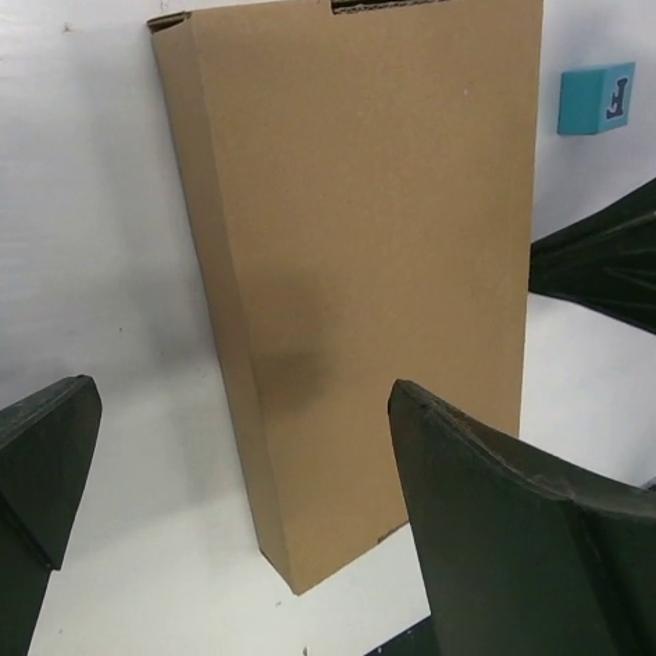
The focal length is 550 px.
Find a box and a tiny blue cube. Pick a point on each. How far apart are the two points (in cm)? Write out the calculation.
Box: pixel (353, 131), depth ≈ 15.6 cm
Tiny blue cube: pixel (596, 92), depth ≈ 25.0 cm
Difference across the image ≈ 14.0 cm
Depth difference = 25.0 - 15.6 = 9.4 cm
Straight-line distance = sqrt(difference across the image^2 + depth difference^2) = sqrt(14.0^2 + 9.4^2) = 16.9 cm
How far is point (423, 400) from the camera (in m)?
0.124
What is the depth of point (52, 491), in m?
0.124
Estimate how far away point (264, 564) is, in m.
0.241
